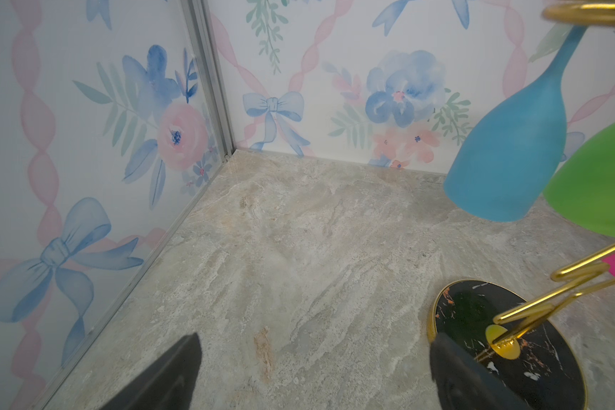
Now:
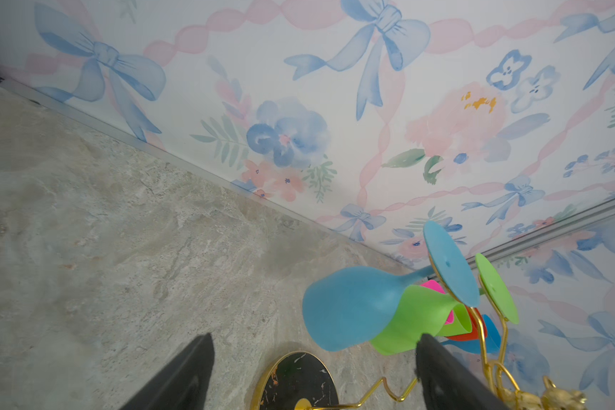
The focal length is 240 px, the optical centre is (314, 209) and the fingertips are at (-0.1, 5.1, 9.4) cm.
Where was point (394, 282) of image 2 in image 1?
[545, 76]
